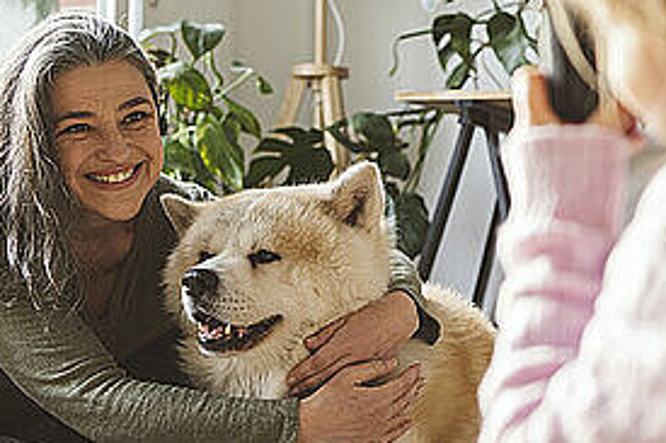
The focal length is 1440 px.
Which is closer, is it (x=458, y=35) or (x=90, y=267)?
(x=90, y=267)

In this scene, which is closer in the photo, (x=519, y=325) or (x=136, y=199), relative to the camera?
(x=519, y=325)

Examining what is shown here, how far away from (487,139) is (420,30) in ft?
1.76

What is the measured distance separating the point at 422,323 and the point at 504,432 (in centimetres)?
132

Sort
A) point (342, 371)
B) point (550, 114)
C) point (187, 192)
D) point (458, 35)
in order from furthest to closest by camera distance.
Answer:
point (458, 35)
point (187, 192)
point (342, 371)
point (550, 114)

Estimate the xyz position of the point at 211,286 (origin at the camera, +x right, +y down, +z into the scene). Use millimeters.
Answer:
(-152, 82, 1841)

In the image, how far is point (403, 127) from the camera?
157 inches

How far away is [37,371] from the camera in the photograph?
6.01 ft

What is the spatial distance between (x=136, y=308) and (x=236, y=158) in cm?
126

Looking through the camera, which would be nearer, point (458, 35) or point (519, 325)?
point (519, 325)

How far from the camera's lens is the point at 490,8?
4.03 m

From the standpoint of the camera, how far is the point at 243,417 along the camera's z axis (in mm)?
1809

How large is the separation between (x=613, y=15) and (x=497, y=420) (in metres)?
0.20

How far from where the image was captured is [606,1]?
634mm

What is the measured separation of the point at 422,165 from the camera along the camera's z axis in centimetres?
406

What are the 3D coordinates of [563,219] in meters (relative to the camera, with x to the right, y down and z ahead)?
(0.11, 0.00, 0.70)

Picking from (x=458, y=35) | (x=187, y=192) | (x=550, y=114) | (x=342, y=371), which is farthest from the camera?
(x=458, y=35)

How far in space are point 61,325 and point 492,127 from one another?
1.90 m

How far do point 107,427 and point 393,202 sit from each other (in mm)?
1898

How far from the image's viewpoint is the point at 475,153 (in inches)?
158

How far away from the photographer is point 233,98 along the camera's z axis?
421 centimetres

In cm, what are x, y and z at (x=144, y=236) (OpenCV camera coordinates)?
(-27, 2, 207)

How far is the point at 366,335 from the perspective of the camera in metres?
1.90
